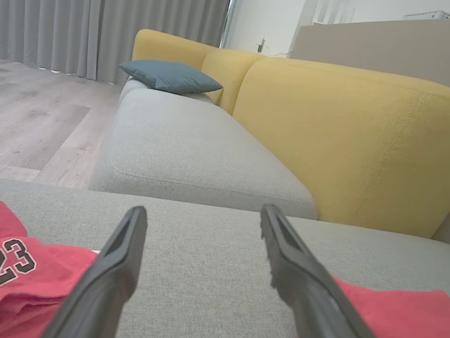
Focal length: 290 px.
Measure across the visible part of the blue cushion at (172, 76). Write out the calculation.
Real size: about 66.0 cm
Edge pixels: (119, 65), (222, 87)
Size in pixels = sqrt((222 - 119)^2 + (87 - 65)^2) = 105 px
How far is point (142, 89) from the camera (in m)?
1.465
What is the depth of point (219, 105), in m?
1.882
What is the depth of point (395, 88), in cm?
66.8
